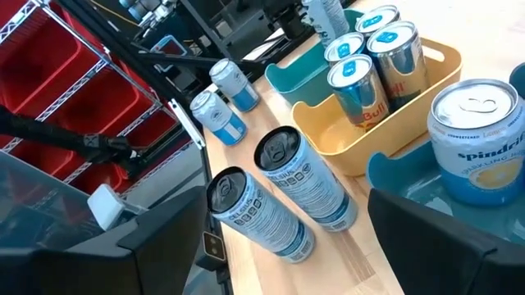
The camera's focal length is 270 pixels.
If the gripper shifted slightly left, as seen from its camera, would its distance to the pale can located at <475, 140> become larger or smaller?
Larger.

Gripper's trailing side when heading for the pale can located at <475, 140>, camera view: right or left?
Left.

